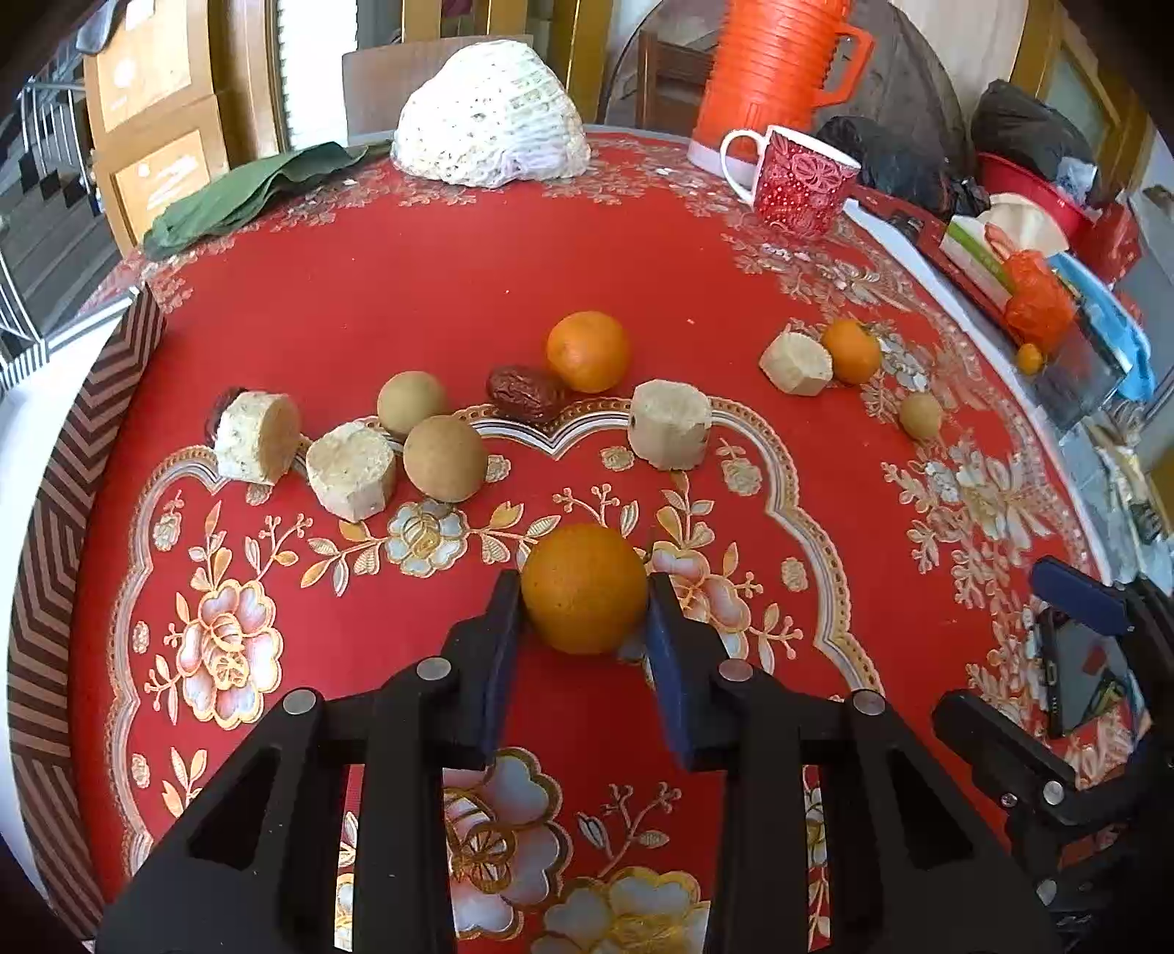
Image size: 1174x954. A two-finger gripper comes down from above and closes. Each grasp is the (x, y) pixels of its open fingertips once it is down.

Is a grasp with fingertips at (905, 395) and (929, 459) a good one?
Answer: Yes

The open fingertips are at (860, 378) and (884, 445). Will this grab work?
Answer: No

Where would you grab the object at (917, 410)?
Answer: [[884, 393], [942, 457]]

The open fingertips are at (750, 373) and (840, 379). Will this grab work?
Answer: No

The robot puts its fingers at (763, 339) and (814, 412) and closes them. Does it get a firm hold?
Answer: Yes

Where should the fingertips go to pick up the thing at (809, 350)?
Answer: [[745, 341], [839, 403]]

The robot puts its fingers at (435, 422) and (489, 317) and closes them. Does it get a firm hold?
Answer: No

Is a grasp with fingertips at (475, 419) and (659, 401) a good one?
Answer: No

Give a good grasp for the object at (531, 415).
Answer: [[473, 359], [671, 381]]

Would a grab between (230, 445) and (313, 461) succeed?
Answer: Yes

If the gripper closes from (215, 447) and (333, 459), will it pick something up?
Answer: Yes

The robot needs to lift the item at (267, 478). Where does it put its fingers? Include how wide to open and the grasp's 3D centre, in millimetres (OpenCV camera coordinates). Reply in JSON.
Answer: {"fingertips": [[213, 445], [335, 470]], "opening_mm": 63, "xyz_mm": [-114, -8, 135]}

